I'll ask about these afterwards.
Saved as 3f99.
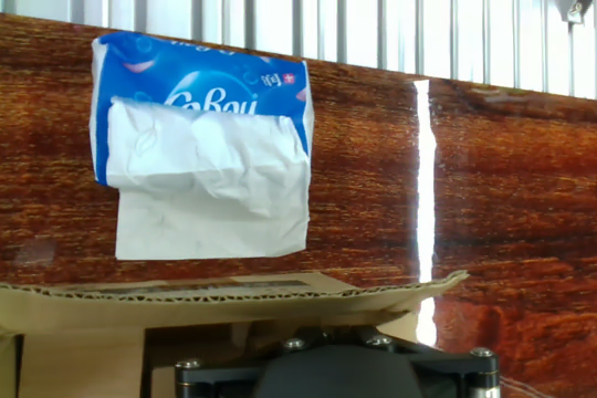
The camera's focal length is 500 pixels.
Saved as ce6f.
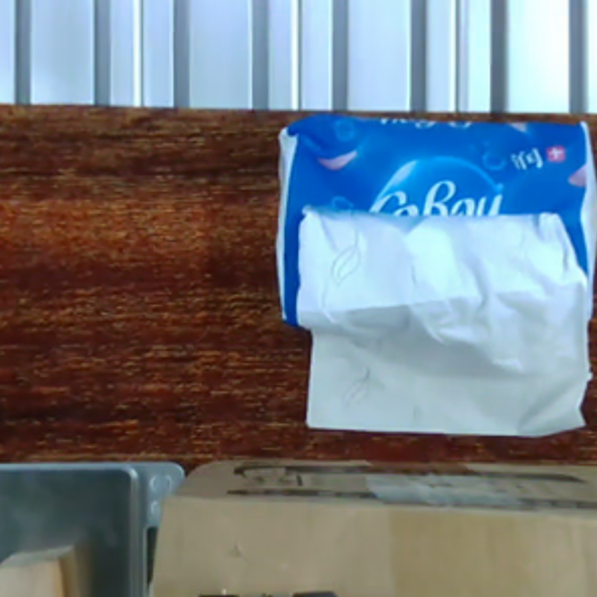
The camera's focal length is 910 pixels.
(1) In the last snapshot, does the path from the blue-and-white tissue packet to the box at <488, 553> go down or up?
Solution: down
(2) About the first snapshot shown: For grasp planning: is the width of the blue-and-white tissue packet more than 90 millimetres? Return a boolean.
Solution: True
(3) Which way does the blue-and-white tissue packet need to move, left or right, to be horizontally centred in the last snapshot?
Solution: left
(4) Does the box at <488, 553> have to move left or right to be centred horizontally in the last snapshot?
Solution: left
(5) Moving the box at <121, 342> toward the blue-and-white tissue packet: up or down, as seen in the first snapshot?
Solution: up
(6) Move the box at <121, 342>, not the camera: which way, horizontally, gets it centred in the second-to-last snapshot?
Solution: right
